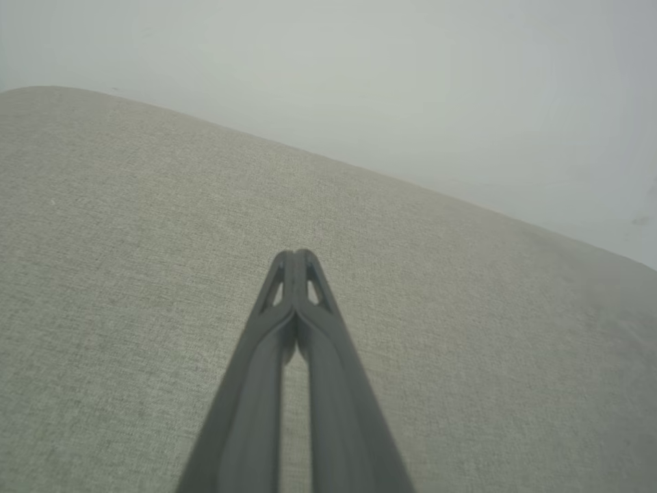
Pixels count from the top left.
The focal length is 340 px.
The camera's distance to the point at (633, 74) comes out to 56 cm.
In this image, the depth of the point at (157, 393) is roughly 18 cm.
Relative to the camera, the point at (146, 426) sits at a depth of 16 cm.
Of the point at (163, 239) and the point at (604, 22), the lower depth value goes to the point at (163, 239).
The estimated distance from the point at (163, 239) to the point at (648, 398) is 44 cm.
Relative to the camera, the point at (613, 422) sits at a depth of 27 cm.
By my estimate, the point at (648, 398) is 30 cm from the camera.
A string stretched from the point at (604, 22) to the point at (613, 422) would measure 60 cm.
